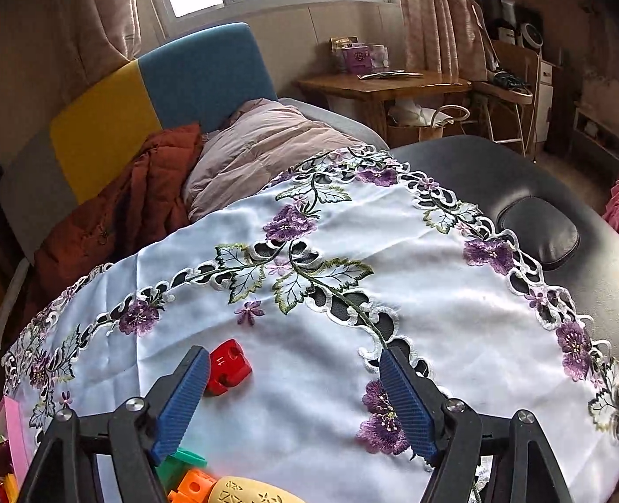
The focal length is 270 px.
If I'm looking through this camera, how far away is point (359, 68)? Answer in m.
0.948
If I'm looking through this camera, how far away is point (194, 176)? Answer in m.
0.539
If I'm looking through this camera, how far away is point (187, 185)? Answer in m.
0.539
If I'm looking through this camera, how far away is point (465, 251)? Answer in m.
0.245
